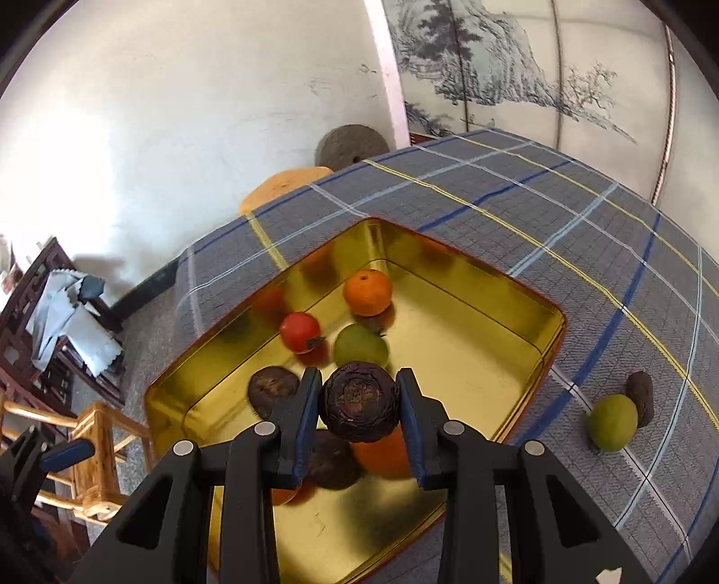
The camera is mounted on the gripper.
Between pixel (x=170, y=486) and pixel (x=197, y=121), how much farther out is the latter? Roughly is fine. By about 38 inches.
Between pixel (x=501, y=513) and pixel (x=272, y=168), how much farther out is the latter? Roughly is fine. By about 50 inches.
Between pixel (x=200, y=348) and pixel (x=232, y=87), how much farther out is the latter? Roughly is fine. By about 31 inches.
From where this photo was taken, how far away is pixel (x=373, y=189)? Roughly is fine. It's roughly 14 inches from the lens.
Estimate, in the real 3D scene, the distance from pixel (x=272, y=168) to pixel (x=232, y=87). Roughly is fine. Roughly 22 inches in a straight line.
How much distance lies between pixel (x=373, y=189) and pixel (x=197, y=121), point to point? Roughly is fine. That's roughly 52 inches.
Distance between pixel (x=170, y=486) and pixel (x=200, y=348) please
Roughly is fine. Close to 6 inches.
